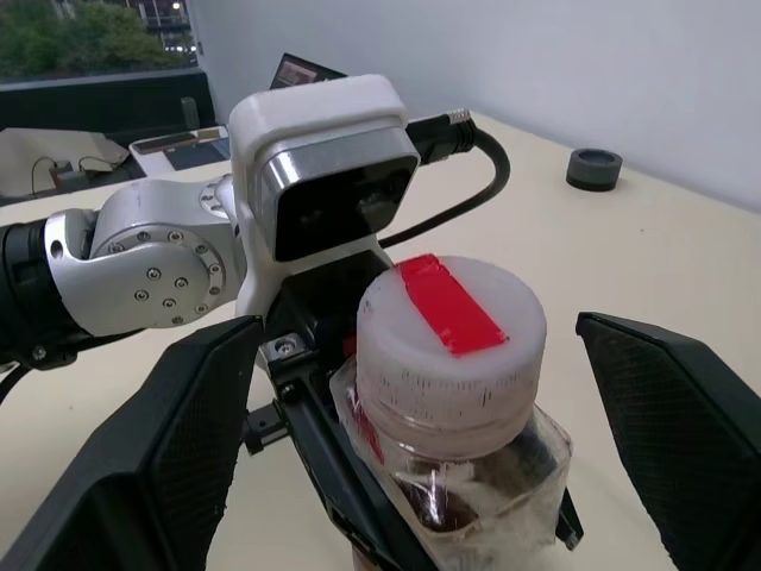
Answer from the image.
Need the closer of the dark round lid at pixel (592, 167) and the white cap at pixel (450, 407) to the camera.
The white cap.
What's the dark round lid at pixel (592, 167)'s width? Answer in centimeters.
5.9 centimeters.
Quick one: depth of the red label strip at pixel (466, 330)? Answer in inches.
3.8 inches.
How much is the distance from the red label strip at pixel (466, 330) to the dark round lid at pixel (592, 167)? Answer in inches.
22.6 inches.
